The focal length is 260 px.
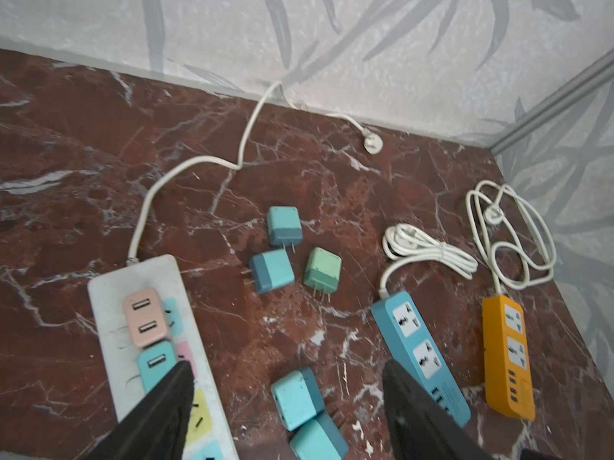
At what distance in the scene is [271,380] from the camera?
0.289m

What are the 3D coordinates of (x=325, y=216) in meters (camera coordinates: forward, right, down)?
(0.409, 0.028, -0.020)

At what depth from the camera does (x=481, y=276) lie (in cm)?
50.1

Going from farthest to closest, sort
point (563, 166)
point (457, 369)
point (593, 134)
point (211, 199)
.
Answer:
point (563, 166), point (593, 134), point (457, 369), point (211, 199)

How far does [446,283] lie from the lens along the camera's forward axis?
45.7cm

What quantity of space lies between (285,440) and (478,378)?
30.9 cm

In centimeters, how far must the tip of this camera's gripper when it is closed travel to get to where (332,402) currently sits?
25.7

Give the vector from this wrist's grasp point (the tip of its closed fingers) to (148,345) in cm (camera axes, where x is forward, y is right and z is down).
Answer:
(10.0, -11.8, 3.6)

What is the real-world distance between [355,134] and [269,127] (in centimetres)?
18.0

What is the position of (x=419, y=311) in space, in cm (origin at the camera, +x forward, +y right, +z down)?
(41.2, 17.0, 11.7)

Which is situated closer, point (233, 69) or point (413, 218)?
point (233, 69)

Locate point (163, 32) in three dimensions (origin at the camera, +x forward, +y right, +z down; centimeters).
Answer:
(36.4, -21.3, -27.3)

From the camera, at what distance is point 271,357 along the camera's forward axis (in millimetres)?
298

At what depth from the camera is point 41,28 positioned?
0.326 m

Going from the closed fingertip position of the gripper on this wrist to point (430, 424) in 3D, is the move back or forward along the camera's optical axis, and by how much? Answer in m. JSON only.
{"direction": "back", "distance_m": 0.027}

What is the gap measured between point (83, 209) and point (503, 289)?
673mm

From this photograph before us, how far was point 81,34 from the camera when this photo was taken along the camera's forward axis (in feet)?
1.123

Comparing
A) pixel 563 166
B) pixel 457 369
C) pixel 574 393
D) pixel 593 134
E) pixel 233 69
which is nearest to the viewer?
pixel 457 369

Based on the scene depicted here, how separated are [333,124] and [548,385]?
21.88 inches

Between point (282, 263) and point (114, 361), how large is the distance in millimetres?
187

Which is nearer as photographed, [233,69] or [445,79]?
[233,69]

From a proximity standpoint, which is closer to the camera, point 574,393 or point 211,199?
point 211,199

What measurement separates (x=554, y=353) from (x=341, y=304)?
1.405 ft

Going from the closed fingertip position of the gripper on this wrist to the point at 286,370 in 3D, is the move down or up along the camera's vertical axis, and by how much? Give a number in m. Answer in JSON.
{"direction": "down", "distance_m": 0.103}

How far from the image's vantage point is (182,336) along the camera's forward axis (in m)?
0.244

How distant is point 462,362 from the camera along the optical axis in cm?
40.8

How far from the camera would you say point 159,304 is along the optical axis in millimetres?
208
